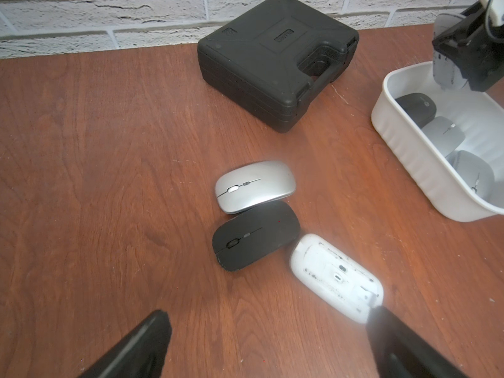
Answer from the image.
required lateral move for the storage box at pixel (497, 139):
Right.
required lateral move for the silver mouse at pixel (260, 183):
Left.
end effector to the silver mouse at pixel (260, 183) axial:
19.5 cm.
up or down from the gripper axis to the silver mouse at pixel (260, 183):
Down.
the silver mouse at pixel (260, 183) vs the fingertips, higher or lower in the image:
Higher.
